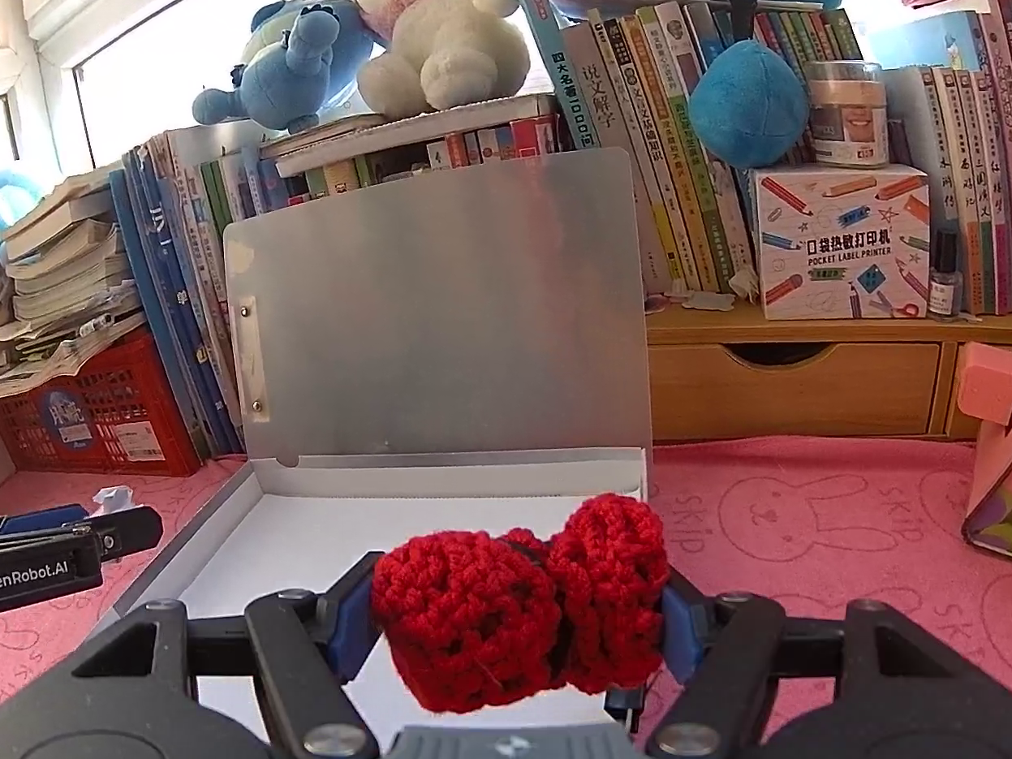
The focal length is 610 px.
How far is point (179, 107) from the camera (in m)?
0.59
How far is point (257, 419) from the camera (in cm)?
44.5
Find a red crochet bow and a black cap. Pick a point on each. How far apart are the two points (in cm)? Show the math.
Red crochet bow: at (487, 620), depth ≈ 10.6 cm
Black cap: at (947, 243), depth ≈ 30.0 cm
Offset across the image ≈ 31.8 cm
Depth offset = 30.0 − 10.6 = 19.4 cm
Total distance = √(offset across the image² + depth offset²) = √(31.8² + 19.4²) = 37.3 cm
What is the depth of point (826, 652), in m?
0.08
